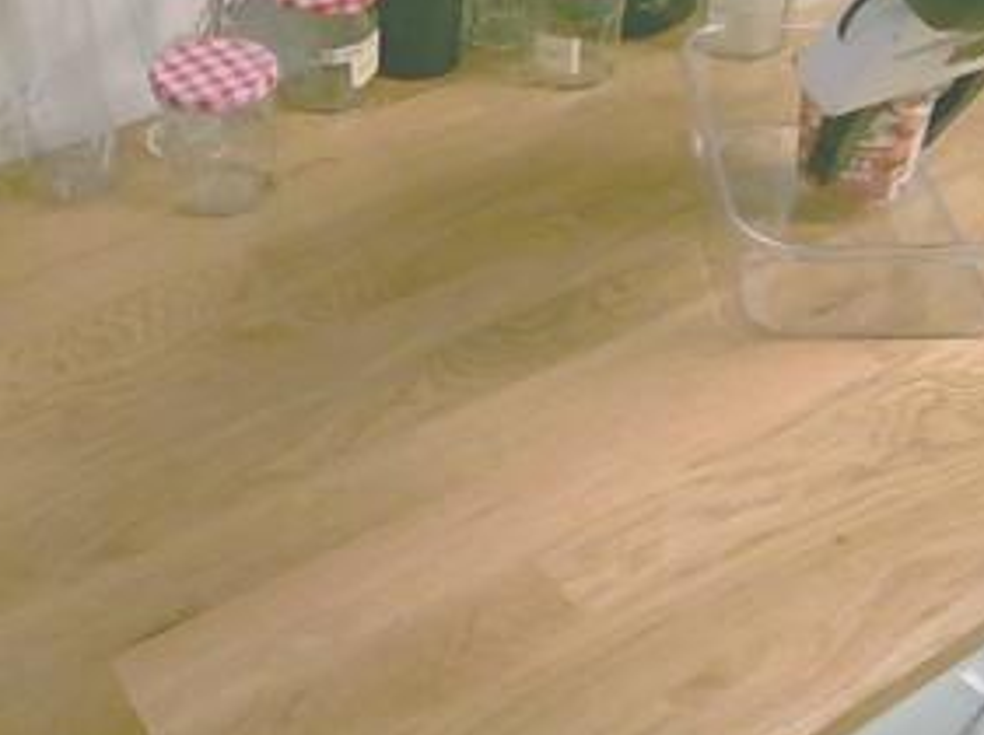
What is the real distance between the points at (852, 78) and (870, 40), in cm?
2.6
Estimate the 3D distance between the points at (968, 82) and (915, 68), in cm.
9.0
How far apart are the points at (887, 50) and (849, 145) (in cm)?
10.4
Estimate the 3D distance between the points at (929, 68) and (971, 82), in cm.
7.6
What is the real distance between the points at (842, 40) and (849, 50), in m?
0.007
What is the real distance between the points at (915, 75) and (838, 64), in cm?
6.1
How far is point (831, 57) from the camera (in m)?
0.722
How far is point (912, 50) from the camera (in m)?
0.728
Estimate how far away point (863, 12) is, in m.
0.698
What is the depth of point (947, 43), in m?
0.735
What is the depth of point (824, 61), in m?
0.727
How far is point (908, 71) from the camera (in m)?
0.742
